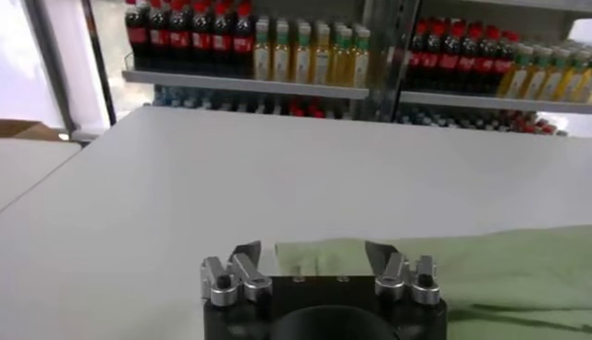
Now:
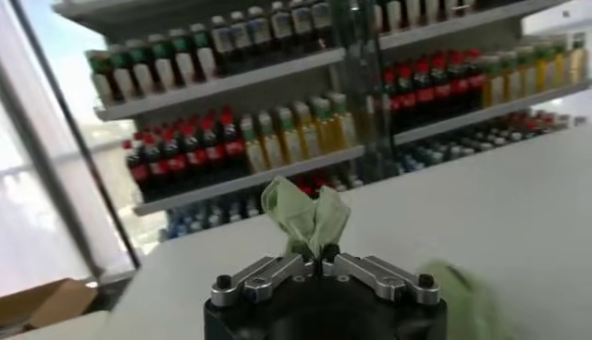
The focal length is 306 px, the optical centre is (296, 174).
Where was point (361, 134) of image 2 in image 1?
[371, 78]
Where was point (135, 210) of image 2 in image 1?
[124, 74]
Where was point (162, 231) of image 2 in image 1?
[146, 104]
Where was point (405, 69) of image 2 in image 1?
[439, 28]
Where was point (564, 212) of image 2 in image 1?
[517, 198]
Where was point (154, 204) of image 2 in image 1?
[144, 74]
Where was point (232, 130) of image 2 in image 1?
[246, 26]
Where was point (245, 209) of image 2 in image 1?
[236, 109]
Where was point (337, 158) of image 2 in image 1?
[339, 93]
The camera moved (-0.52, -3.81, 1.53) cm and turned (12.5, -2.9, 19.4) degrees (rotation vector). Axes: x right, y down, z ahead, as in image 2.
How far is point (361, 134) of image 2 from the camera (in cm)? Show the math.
Match in image 1: (371, 78)
Lens distortion: small
With the camera's turn undone = (371, 78) rotated by (-12.5, 2.9, -19.4) degrees = (359, 125)
Shift in y = 125 - 134 = -9 px, too small to triangulate
Depth by eye ≈ 112.5 cm
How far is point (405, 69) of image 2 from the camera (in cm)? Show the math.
Match in image 1: (439, 28)
Lens distortion: small
With the camera's turn undone = (439, 28) rotated by (-12.5, 2.9, -19.4) degrees = (402, 62)
Shift in y = 62 - 69 = -7 px, too small to triangulate
Depth by eye ≈ 115.1 cm
